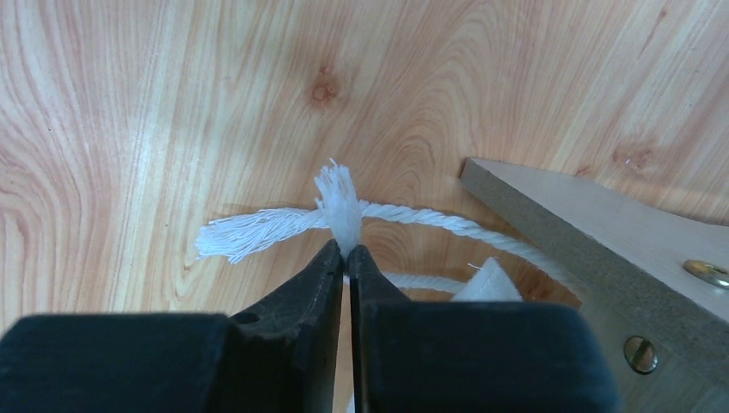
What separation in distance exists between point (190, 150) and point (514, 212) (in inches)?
5.03

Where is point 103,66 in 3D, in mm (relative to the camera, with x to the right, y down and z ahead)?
(-92, -49, 131)

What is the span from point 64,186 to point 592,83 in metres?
0.234

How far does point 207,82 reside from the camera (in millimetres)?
140

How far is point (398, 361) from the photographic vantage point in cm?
3.1

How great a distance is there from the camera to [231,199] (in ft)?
0.525

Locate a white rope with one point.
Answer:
(258, 228)

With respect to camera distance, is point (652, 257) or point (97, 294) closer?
point (652, 257)

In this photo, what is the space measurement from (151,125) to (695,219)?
11.84 inches

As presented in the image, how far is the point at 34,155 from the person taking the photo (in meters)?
0.137

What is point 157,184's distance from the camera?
0.151m

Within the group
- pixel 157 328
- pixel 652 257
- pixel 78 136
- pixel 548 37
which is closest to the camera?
pixel 157 328

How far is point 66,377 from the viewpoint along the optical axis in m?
0.031

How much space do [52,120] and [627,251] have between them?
0.192m

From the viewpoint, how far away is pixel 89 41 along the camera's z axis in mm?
127

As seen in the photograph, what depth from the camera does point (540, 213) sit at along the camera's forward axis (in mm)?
121

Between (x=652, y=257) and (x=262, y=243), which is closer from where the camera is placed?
(x=652, y=257)

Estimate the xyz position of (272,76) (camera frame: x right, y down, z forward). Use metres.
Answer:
(-0.034, -0.050, 0.144)
